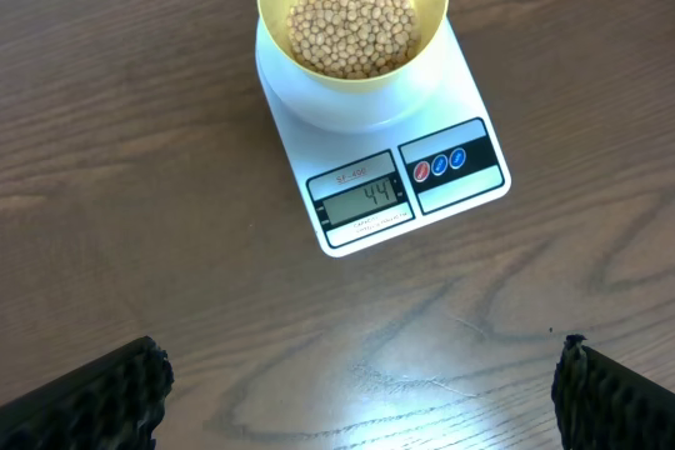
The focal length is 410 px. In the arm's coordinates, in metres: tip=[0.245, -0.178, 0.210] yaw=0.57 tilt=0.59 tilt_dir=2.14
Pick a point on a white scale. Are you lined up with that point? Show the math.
White scale: pixel (394, 150)
Going straight down, the gripper lands at: (364, 309)
Gap right in the picture ≈ 0.022 m
Gap up in the picture ≈ 0.118 m
Picture right, in the arm's axes = (cos(yaw), sin(yaw)) = (cos(0.57), sin(0.57)) = (0.842, 0.540)
Picture up, in the arm's axes = (-sin(yaw), cos(yaw)) = (-0.540, 0.842)
Move = gap right · picture right + gap up · picture up = 0.022 · (0.842, 0.540) + 0.118 · (-0.540, 0.842) = (-0.045, 0.111) m
Target = tip + move = (0.245, -0.178) + (-0.045, 0.111) = (0.200, -0.067) m
Distance to move = √((-0.045)² + 0.111²) = 0.120 m
Lined up (within 0.02 m)? 0.120 ≥ 0.02, so no
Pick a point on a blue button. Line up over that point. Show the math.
Blue button: pixel (458, 155)
Going straight down, the gripper lands at: (364, 309)
Gap right in the picture ≈ 0.070 m
Gap up in the picture ≈ 0.114 m
Picture right, in the arm's axes = (cos(yaw), sin(yaw)) = (cos(0.57), sin(0.57)) = (0.842, 0.540)
Picture up, in the arm's axes = (-sin(yaw), cos(yaw)) = (-0.540, 0.842)
Move = gap right · picture right + gap up · picture up = 0.070 · (0.842, 0.540) + 0.114 · (-0.540, 0.842) = (-0.003, 0.134) m
Target = tip + move = (0.245, -0.178) + (-0.003, 0.134) = (0.242, -0.044) m
Distance to move = √((-0.003)² + 0.134²) = 0.134 m
Already lined up (within 0.02 m)? 0.134 ≥ 0.02, so no
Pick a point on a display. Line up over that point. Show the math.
Display: pixel (371, 195)
Going straight down, the gripper lands at: (364, 309)
Gap right in the picture ≈ 0.005 m
Gap up in the picture ≈ 0.084 m
Picture right, in the arm's axes = (cos(yaw), sin(yaw)) = (cos(0.57), sin(0.57)) = (0.842, 0.540)
Picture up, in the arm's axes = (-sin(yaw), cos(yaw)) = (-0.540, 0.842)
Move = gap right · picture right + gap up · picture up = 0.005 · (0.842, 0.540) + 0.084 · (-0.540, 0.842) = (-0.041, 0.073) m
Target = tip + move = (0.245, -0.178) + (-0.041, 0.073) = (0.204, -0.105) m
Distance to move = √((-0.041)² + 0.073²) = 0.084 m
Already lined up (within 0.02 m)? 0.084 ≥ 0.02, so no
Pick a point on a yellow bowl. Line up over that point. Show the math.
Yellow bowl: pixel (278, 30)
Going straight down, the gripper lands at: (364, 309)
Gap right in the picture ≈ -0.058 m
Gap up in the picture ≈ 0.184 m
Picture right, in the arm's axes = (cos(yaw), sin(yaw)) = (cos(0.57), sin(0.57)) = (0.842, 0.540)
Picture up, in the arm's axes = (-sin(yaw), cos(yaw)) = (-0.540, 0.842)
Move = gap right · picture right + gap up · picture up = -0.058 · (0.842, 0.540) + 0.184 · (-0.540, 0.842) = (-0.148, 0.124) m
Target = tip + move = (0.245, -0.178) + (-0.148, 0.124) = (0.097, -0.054) m
Distance to move = √((-0.148)² + 0.124²) = 0.193 m
Already lined up (within 0.02 m)? 0.193 ≥ 0.02, so no
